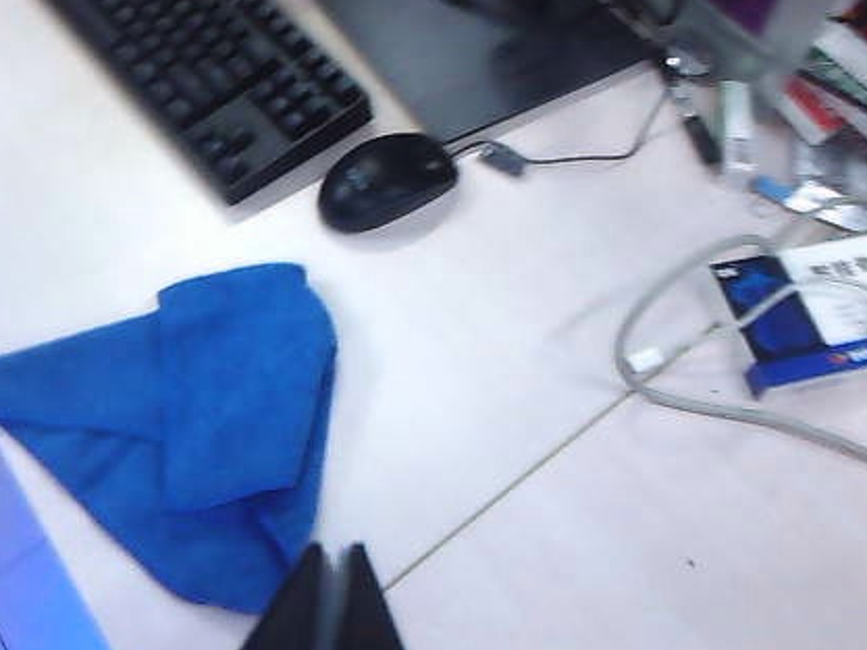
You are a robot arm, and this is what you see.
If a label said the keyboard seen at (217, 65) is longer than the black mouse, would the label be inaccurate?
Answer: no
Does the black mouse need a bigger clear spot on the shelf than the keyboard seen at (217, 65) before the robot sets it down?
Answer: no
